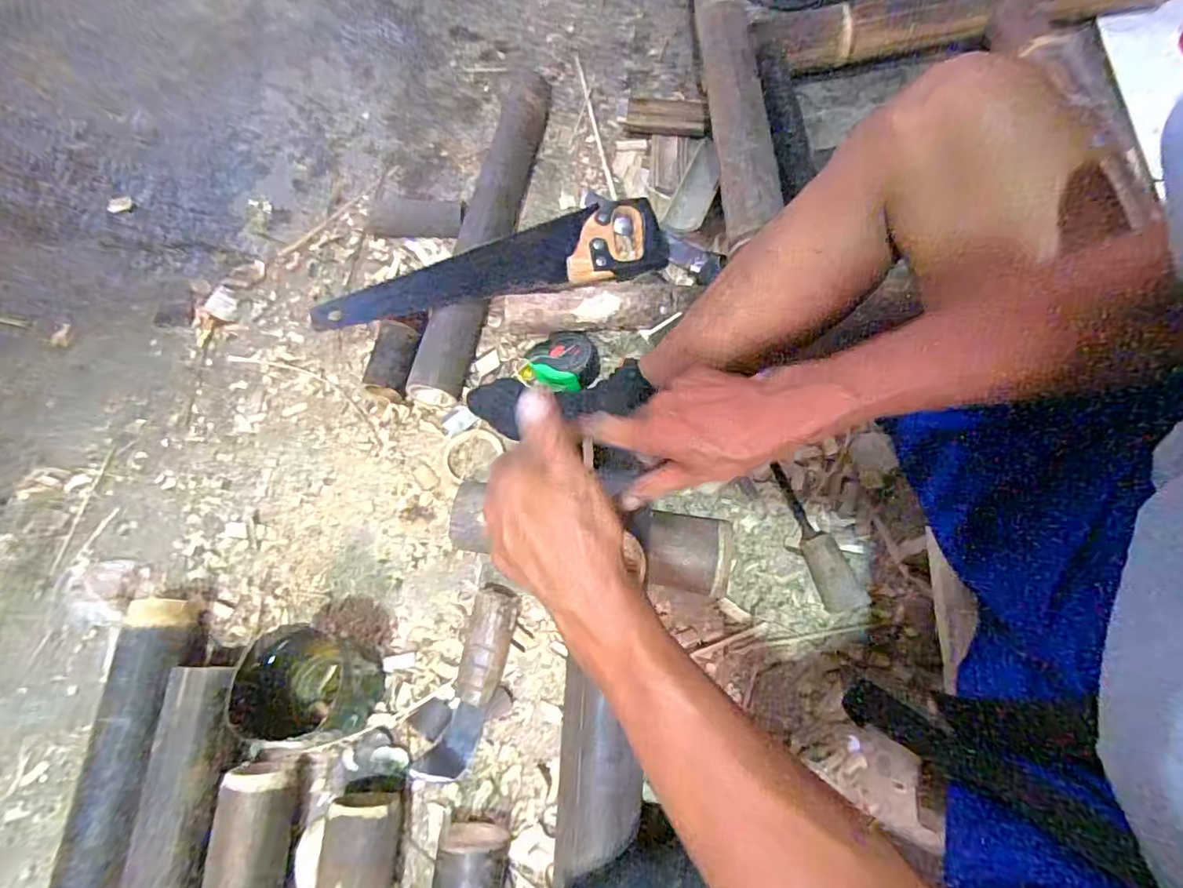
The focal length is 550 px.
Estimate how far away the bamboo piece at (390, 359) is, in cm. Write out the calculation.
Edges: (415, 316), (391, 401)
True size ≈ 11.6 cm
Size in the image = sqrt((415 - 391)^2 + (401 - 316)^2) = 88 px
Distance = focal length * true size / size in the image = 550 * 11.6 / 88 = 72.5 cm
